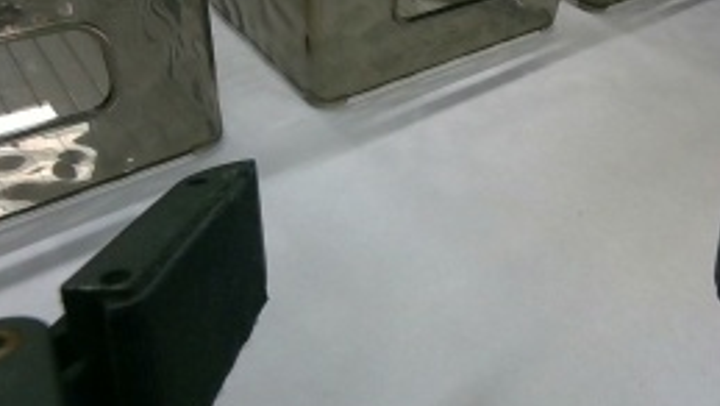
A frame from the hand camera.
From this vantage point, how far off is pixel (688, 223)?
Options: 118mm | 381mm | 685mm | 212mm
212mm
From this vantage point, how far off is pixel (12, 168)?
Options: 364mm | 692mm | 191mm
191mm
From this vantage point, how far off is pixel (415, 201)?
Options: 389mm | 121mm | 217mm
217mm
